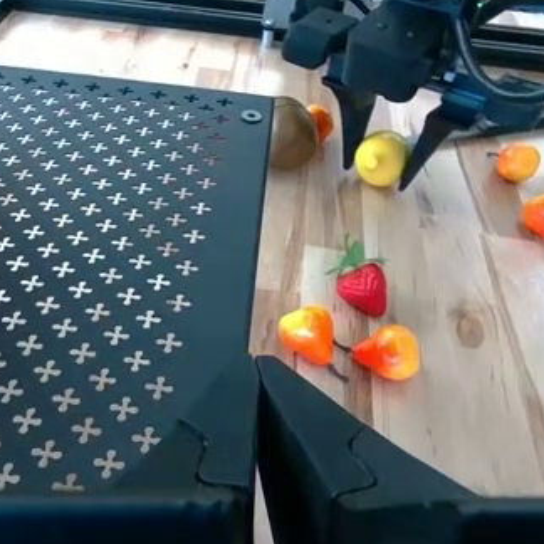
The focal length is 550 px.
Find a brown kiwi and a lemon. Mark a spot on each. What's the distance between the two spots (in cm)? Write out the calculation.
Brown kiwi: pixel (292, 131), depth ≈ 44.2 cm
Lemon: pixel (381, 156), depth ≈ 42.8 cm
Gap in the image plane ≈ 7.2 cm
Depth gap = 44.2 - 42.8 = 1.4 cm
Distance = sqrt(gap in the image plane^2 + depth gap^2) = sqrt(7.2^2 + 1.4^2) = 7.3 cm
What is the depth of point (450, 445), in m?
0.298
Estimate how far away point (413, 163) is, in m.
0.416
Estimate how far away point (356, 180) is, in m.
0.460
